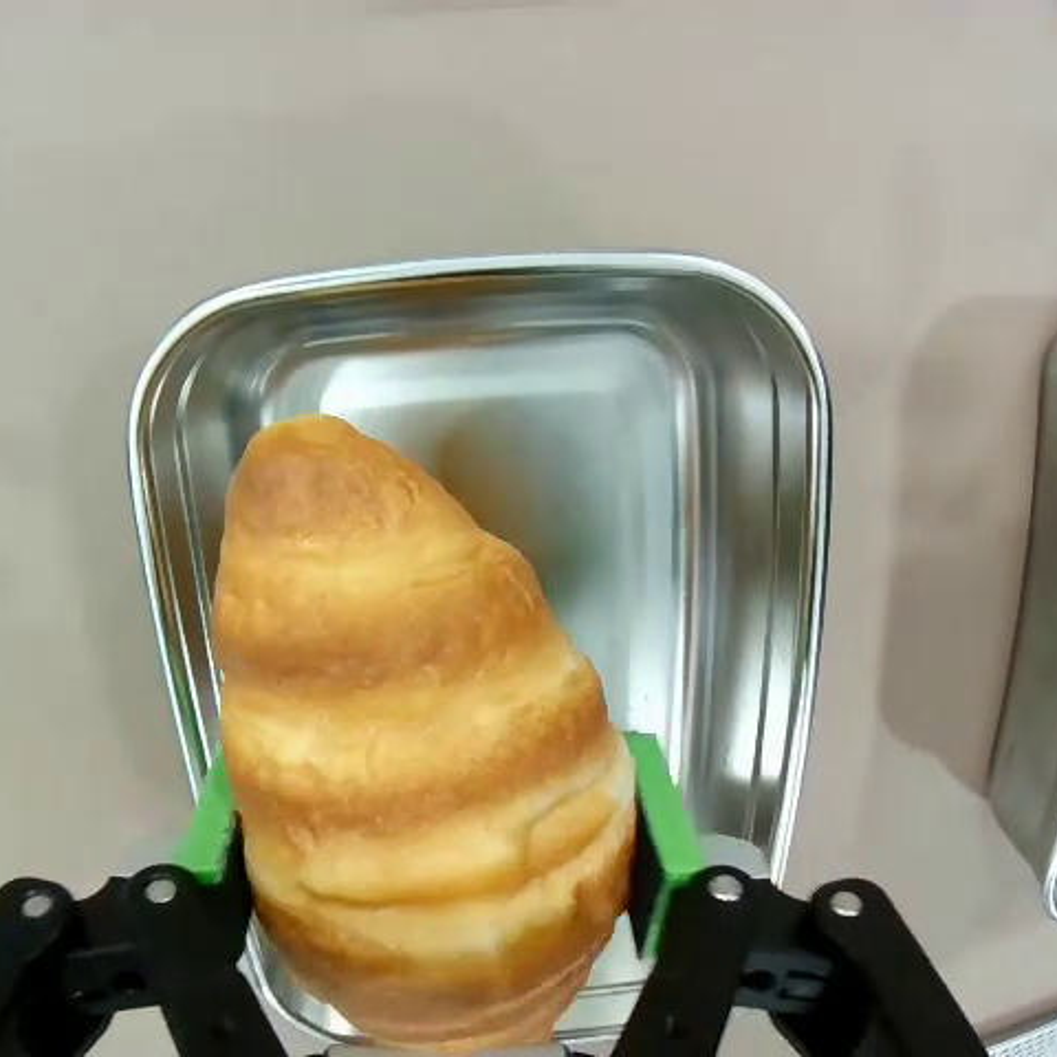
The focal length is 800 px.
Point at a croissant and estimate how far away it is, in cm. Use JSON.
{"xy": [417, 729], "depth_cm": 9.4}
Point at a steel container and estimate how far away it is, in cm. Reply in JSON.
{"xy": [789, 441], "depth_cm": 14.3}
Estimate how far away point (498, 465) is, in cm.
19.1
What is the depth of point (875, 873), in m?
0.225
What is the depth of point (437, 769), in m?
0.094
